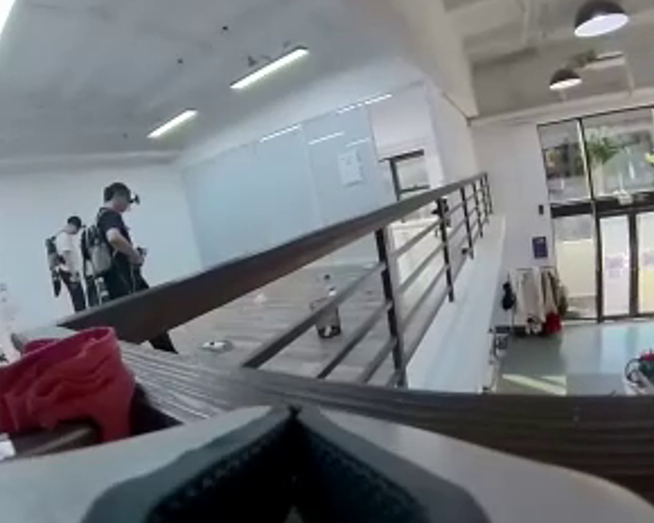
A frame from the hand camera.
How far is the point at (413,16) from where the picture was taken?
84.9 in.
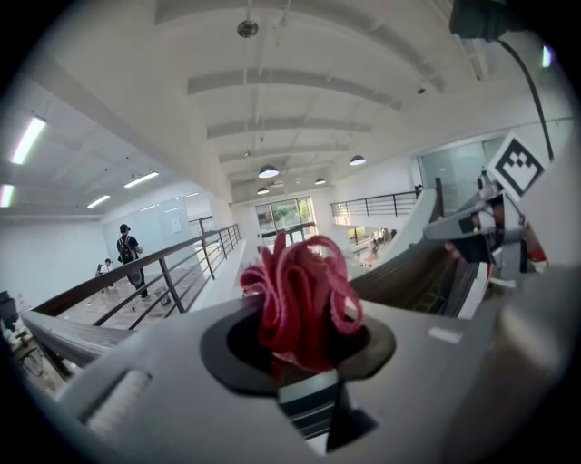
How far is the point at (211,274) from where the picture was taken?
87.8 in.
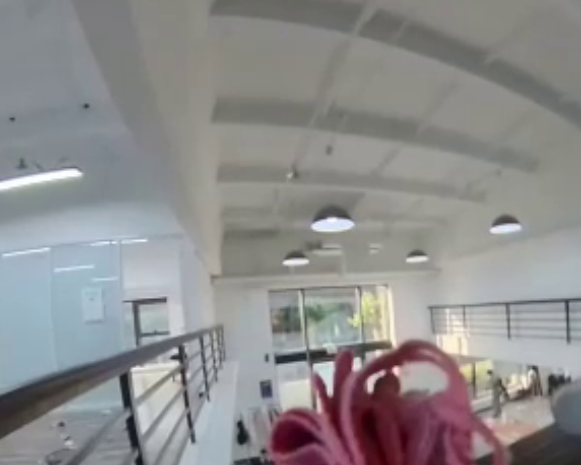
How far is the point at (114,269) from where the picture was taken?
165.8 in.
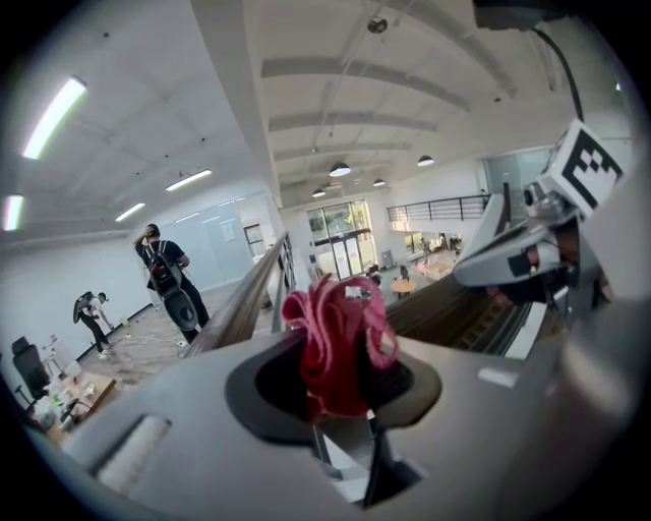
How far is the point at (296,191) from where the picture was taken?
272.5 in.
